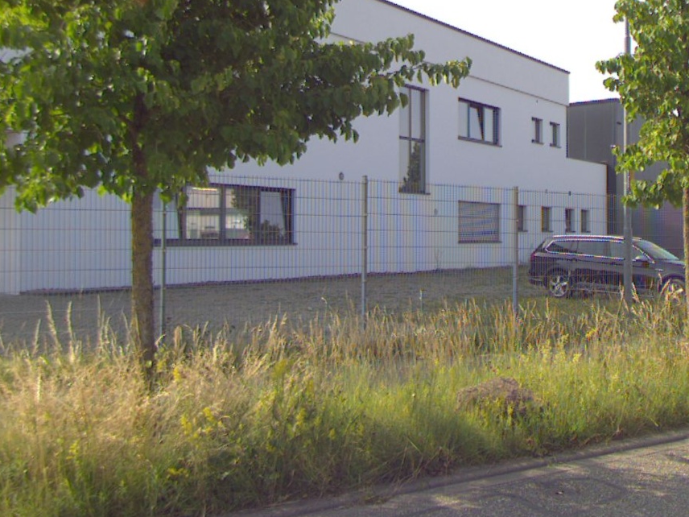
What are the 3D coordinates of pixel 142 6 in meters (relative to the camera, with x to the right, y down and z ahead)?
(-1.10, -1.33, 4.41)

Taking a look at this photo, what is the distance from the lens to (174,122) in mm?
4732

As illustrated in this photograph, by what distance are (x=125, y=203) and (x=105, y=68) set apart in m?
0.95

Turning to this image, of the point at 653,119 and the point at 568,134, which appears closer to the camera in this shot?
the point at 653,119

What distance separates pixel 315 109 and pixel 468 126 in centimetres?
3217

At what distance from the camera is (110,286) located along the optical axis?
18.1 metres

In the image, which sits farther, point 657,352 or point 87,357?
point 87,357

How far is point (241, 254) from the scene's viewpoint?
22270 mm

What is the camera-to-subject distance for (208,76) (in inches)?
171

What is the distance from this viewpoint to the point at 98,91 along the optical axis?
4.63 meters

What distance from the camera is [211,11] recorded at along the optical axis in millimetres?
5384

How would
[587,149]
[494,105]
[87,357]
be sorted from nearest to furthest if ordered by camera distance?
[87,357], [494,105], [587,149]

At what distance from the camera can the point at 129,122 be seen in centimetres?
514

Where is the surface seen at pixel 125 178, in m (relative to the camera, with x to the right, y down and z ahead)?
(-1.20, -0.43, 4.47)

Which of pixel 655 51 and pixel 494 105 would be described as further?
pixel 494 105

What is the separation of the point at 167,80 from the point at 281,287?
1428 centimetres

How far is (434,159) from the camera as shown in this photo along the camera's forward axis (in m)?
29.2

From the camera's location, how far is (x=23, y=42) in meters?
4.28

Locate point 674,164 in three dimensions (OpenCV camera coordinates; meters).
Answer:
(3.23, -0.88, 7.47)

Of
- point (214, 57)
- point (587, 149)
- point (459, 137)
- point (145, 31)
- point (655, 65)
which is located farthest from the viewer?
point (587, 149)

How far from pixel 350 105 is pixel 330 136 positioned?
19.5 inches

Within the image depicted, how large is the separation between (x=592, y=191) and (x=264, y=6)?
123 feet

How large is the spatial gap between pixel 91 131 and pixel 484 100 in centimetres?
2891
